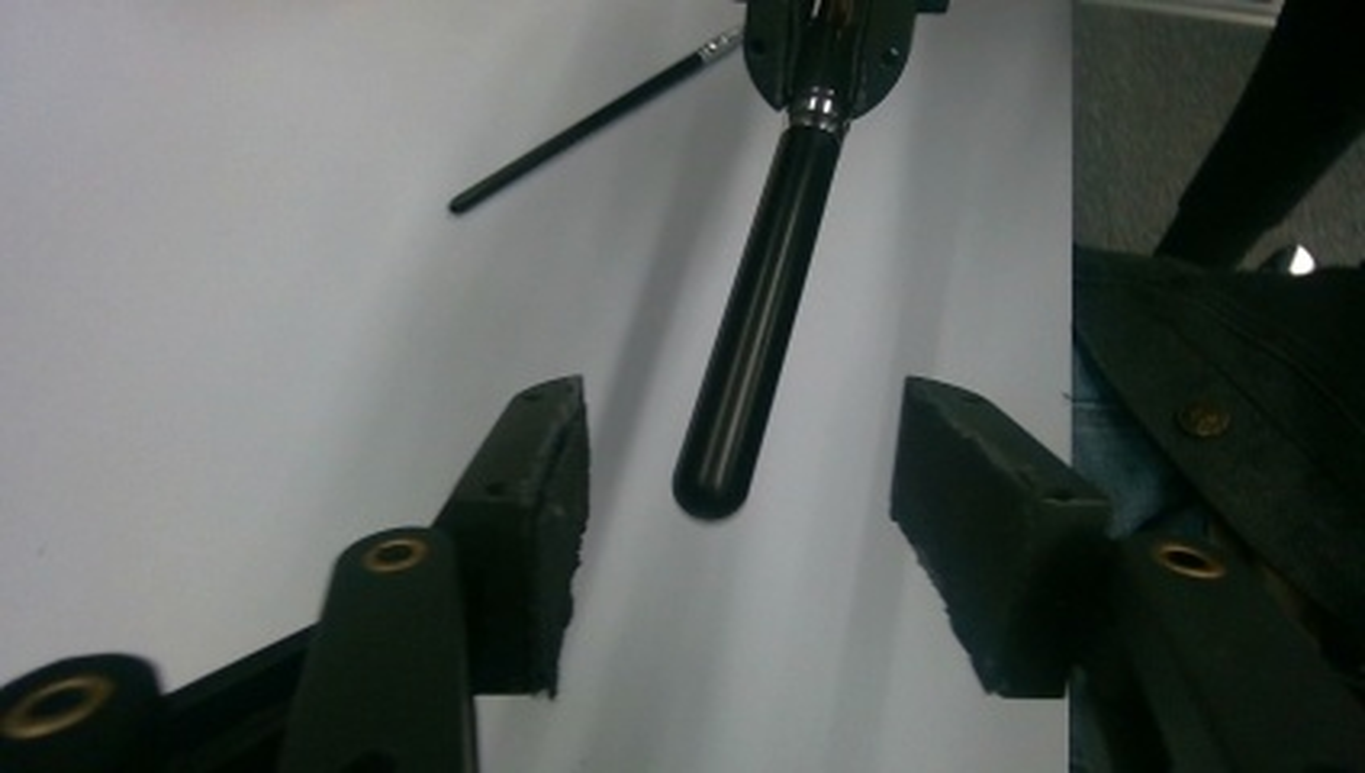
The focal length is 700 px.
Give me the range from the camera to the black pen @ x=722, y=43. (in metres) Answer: ~0.28 m
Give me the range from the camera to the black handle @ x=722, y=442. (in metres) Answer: ~0.11 m
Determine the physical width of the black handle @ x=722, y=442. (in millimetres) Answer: ~11 mm
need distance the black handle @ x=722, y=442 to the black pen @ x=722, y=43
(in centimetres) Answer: ~22 cm
